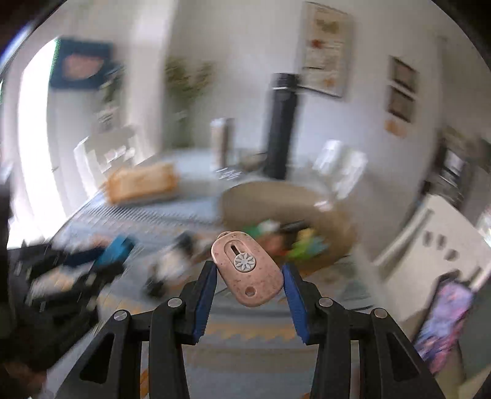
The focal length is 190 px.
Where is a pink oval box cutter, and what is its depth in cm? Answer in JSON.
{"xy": [248, 270], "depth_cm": 11.9}
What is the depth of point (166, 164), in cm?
48.4
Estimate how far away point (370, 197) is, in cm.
116.3
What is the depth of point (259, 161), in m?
0.670
